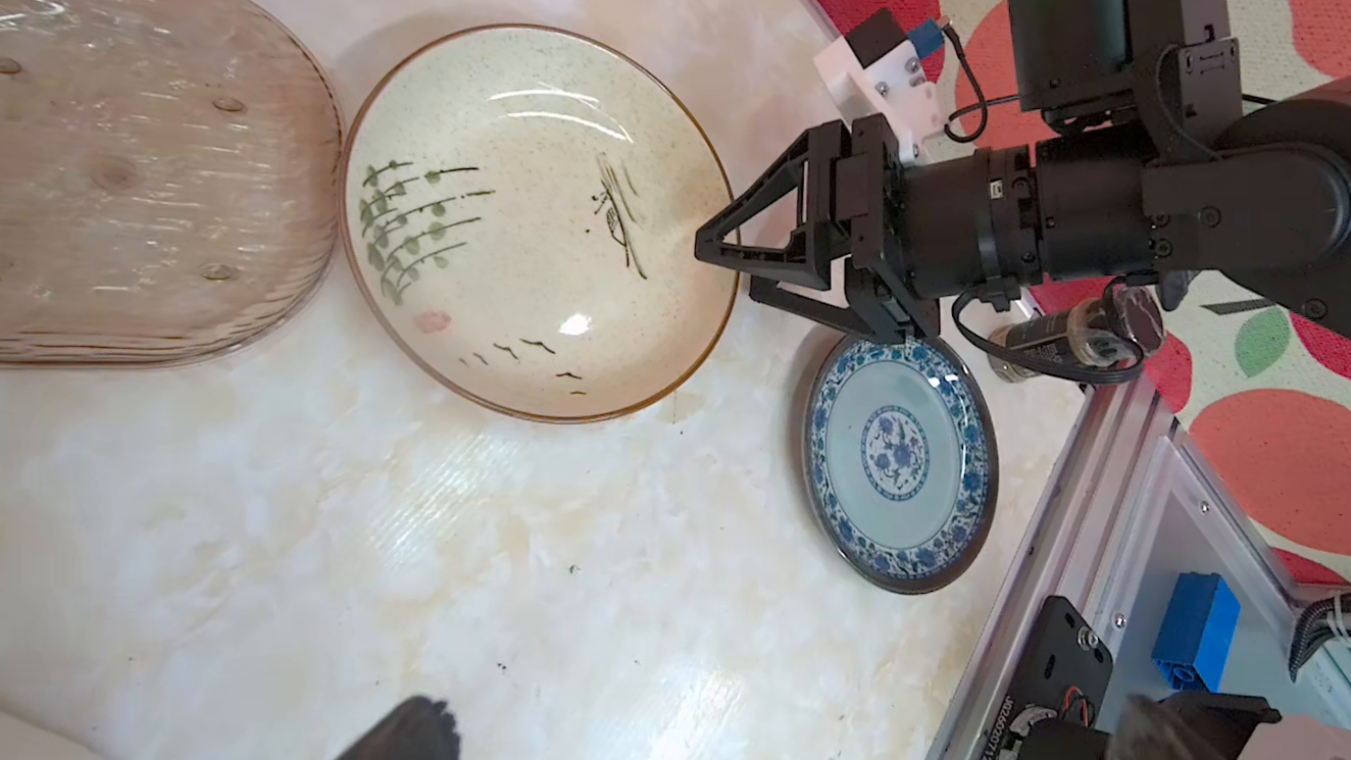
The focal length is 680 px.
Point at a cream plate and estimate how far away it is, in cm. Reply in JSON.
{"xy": [534, 220], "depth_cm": 33.8}
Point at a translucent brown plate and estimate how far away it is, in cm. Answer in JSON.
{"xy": [56, 152], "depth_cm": 24.9}
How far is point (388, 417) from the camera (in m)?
0.289
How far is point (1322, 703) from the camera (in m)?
0.624
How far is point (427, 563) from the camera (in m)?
0.285
